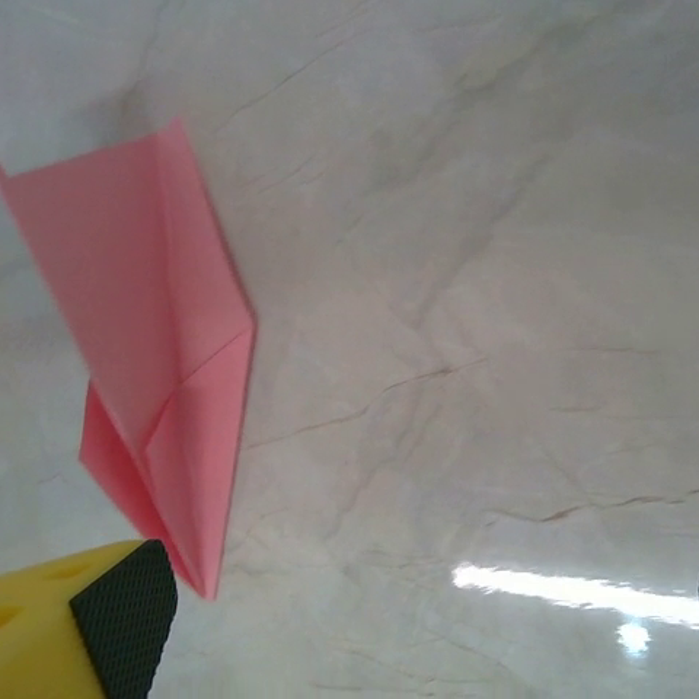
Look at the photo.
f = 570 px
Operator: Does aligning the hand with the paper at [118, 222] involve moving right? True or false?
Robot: False
